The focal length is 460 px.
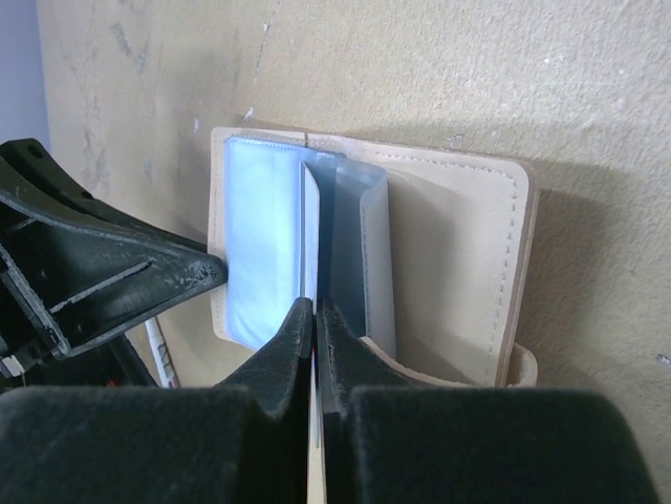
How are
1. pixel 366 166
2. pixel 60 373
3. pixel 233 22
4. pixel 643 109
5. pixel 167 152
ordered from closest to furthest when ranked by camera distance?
pixel 643 109 < pixel 366 166 < pixel 233 22 < pixel 167 152 < pixel 60 373

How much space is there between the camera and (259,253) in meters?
0.19

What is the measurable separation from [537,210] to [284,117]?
109 millimetres

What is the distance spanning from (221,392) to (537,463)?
0.075 ft

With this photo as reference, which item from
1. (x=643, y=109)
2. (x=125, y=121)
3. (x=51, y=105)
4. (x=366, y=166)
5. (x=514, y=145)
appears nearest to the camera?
(x=643, y=109)

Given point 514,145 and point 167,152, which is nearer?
point 514,145

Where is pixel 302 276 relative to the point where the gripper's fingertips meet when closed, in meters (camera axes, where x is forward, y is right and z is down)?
(0.022, -0.006, -0.008)

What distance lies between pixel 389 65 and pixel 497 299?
0.08m

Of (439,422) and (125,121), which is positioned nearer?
(439,422)

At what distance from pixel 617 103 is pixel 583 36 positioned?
1.6 centimetres

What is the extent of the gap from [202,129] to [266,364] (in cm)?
18.1

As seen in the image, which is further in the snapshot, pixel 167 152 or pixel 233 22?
pixel 167 152

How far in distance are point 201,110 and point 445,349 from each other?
0.18m

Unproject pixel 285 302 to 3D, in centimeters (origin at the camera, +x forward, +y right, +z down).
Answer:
(18.4, -2.0, 2.1)

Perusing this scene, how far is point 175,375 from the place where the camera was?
1.089 ft

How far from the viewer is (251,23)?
19.0 cm

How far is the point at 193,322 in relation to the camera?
29.0cm

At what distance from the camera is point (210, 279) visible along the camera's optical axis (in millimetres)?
207

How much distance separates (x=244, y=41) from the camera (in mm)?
196

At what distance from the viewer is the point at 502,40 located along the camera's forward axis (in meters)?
0.11

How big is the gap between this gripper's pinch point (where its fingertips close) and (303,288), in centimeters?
2.3

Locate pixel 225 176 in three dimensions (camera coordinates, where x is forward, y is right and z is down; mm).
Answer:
(197, -48, -32)

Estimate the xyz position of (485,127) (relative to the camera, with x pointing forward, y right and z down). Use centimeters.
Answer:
(11.9, 3.9, -3.2)

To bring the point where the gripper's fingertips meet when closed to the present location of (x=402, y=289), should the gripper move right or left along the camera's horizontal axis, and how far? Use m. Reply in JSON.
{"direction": "right", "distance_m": 0.027}

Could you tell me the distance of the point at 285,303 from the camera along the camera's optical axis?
184mm

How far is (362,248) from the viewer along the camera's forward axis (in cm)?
14.1

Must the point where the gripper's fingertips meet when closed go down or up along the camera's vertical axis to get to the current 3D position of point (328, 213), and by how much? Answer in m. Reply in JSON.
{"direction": "up", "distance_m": 0.030}
